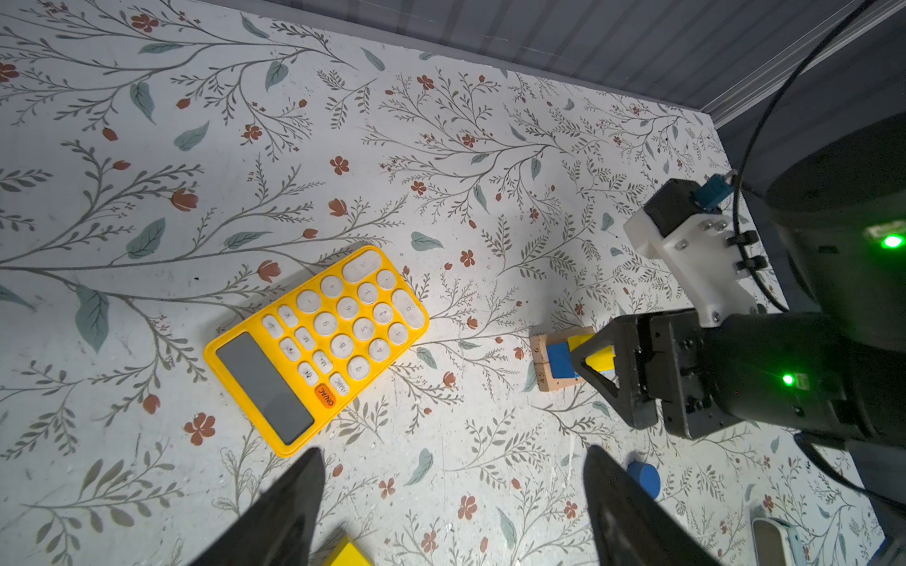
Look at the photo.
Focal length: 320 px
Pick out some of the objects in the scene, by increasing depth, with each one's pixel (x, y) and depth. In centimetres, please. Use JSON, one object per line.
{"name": "blue block", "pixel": [708, 196], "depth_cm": 20.1}
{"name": "yellow calculator", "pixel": [294, 364], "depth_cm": 21.9}
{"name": "yellow block", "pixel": [602, 361], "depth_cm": 27.2}
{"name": "small wooden box", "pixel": [539, 344], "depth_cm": 30.9}

